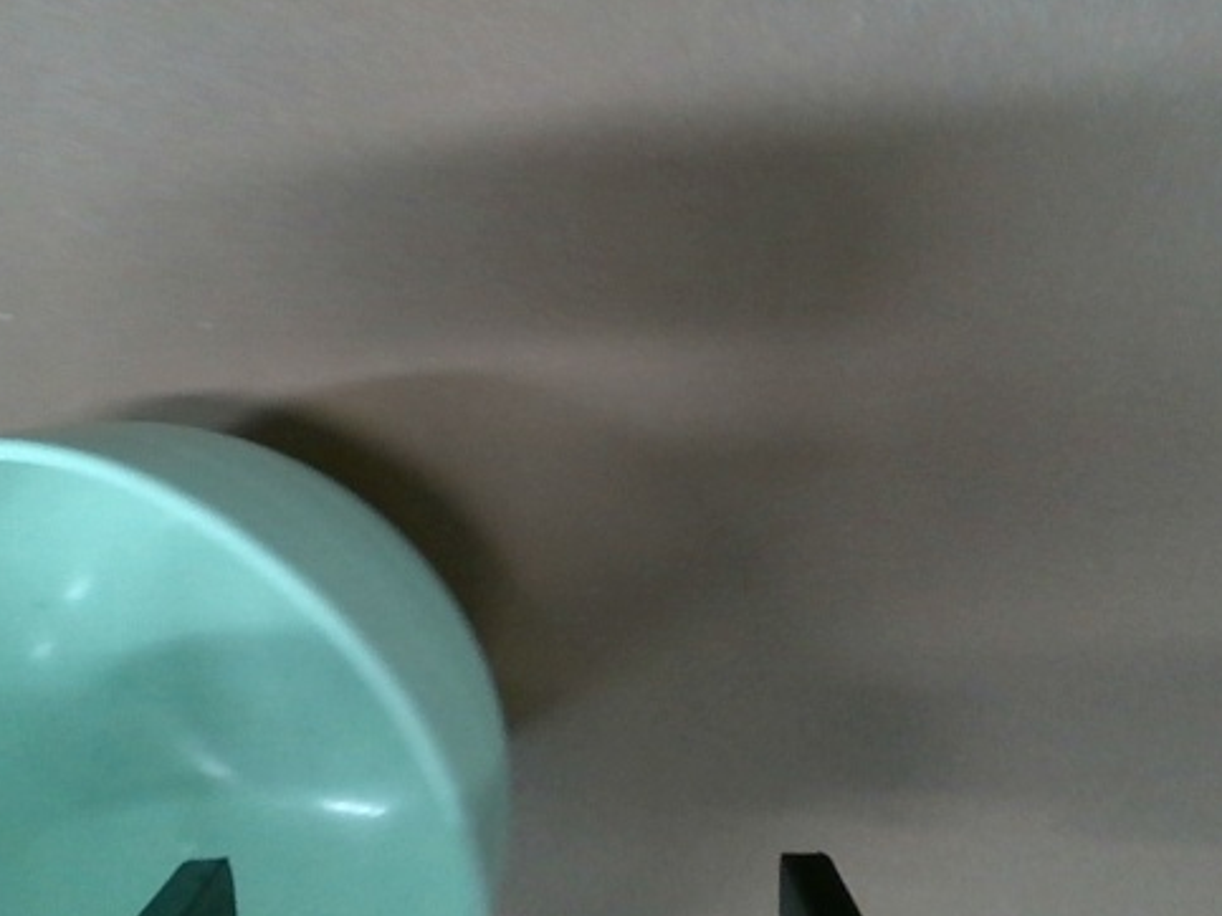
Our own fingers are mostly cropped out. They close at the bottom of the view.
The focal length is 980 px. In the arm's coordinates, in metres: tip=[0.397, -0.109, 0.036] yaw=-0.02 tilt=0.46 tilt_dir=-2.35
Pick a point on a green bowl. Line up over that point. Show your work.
Green bowl: at (115, 651)
Spot straight below the gripper: (508, 879)
Gap right in the picture: about -0.108 m
Gap up in the picture: about 0.004 m
Picture right, in the arm's axes = (cos(yaw), sin(yaw)) = (cos(-0.02), sin(-0.02)) = (1.000, -0.020)
Picture up, in the arm's axes = (-sin(yaw), cos(yaw)) = (0.020, 1.000)
Move = gap right * picture right + gap up * picture up = -0.108 * (1.000, -0.020) + 0.004 * (0.020, 1.000) = (-0.108, 0.006) m
Goal = tip + move = (0.397, -0.109) + (-0.108, 0.006) = (0.289, -0.103) m
Distance to move = sqrt((-0.108)^2 + 0.006^2) = 0.108 m
Lined up already (within 0.02 m)? 0.108 >= 0.02, so no
